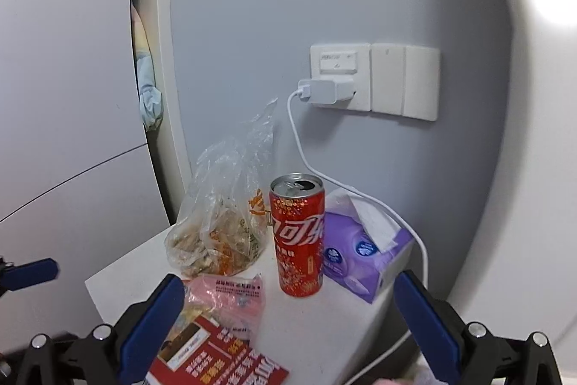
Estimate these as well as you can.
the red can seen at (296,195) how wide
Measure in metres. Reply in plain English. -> Side to side, the width of the red can seen at (296,195) is about 0.049 metres.
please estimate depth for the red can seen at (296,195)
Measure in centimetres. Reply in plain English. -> Relative to the camera, the red can seen at (296,195) sits at a depth of 24.1 centimetres.
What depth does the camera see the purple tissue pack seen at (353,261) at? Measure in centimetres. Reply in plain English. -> The purple tissue pack seen at (353,261) has a depth from the camera of 28.7 centimetres.
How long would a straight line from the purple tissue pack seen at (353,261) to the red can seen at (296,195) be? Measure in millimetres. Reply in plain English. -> Between the purple tissue pack seen at (353,261) and the red can seen at (296,195), the distance is 109 millimetres.
